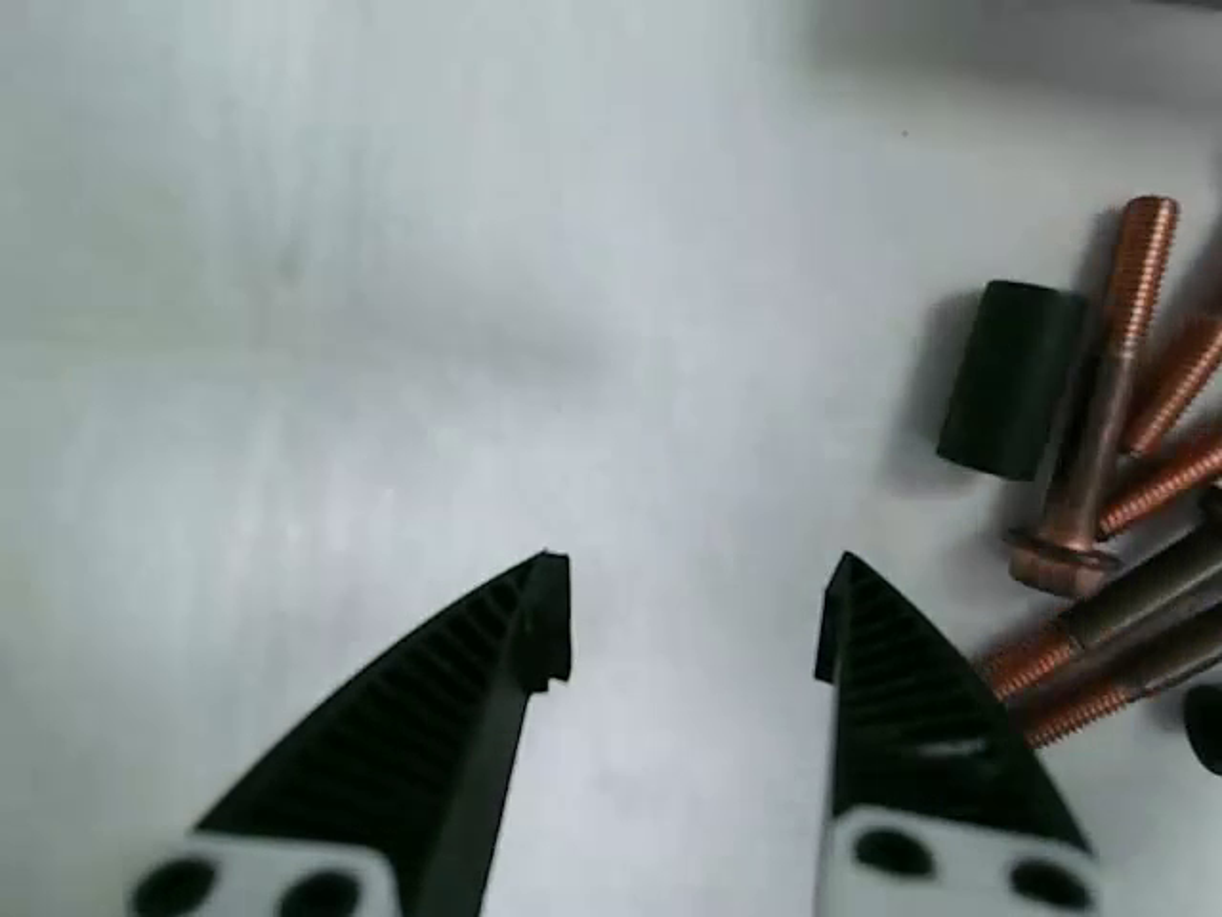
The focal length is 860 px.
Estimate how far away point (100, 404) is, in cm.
17.7
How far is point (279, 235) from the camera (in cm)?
17.1
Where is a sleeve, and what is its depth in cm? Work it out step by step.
Location: (1012, 379)
Edge pixels: (984, 471), (1042, 287)
Apparent span = √((1042 - 984)² + (471 - 287)²) = 193 px
Real span ≈ 3.5 cm
Distance from the camera = focal length × real span / apparent span = 860 × 3.5 / 193 = 15.6 cm
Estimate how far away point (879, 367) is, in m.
0.173
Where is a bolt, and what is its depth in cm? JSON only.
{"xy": [1102, 392], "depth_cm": 16.4}
